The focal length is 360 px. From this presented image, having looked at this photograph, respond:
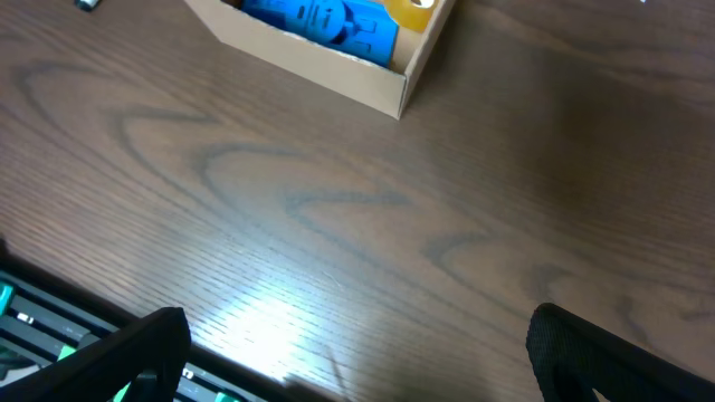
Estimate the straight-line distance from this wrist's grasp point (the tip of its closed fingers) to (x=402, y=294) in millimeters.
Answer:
243

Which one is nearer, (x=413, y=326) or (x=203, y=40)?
(x=413, y=326)

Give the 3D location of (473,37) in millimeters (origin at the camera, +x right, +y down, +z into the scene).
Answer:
(112, -153, 340)

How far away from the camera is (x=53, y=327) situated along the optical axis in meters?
0.325

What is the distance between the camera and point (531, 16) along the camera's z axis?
0.338 meters

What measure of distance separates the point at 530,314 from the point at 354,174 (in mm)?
201

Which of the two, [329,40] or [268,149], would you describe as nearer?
[329,40]

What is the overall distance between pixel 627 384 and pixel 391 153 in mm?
286

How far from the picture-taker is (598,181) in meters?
0.326

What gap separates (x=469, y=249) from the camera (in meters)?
0.328

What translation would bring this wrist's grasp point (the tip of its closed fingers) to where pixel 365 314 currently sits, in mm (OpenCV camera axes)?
(11, 70, 234)

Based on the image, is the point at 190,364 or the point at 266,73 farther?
the point at 266,73

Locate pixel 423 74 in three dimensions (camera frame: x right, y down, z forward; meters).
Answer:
(0.065, -0.118, 0.340)

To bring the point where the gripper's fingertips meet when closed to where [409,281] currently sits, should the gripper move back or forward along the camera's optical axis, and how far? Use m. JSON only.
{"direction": "forward", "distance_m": 0.234}

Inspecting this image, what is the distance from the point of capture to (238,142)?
1.134 ft

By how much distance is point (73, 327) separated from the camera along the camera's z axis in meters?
0.322

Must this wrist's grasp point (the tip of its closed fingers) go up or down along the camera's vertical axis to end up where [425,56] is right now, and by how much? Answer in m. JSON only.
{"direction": "up", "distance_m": 0.150}

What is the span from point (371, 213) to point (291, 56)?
152 mm

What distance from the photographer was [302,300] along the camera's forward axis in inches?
13.10

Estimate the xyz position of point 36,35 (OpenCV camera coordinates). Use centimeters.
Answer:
(-32.2, -16.6, 36.4)

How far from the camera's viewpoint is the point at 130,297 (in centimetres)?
34.1

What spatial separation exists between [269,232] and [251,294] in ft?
0.194

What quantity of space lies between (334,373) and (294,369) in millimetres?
37

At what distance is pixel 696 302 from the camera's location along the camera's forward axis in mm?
315

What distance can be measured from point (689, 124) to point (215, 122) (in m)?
0.438
